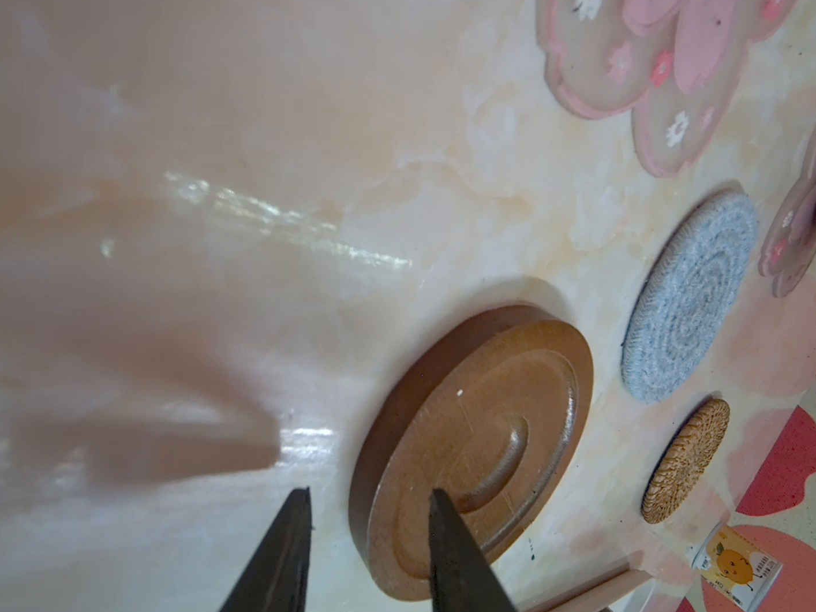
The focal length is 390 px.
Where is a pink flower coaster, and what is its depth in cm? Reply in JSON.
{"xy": [651, 17], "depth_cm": 11.8}
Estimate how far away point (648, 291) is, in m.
0.176
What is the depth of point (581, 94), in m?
0.113
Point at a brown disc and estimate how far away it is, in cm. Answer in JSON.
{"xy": [478, 426], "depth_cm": 13.2}
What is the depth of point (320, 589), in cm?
13.0
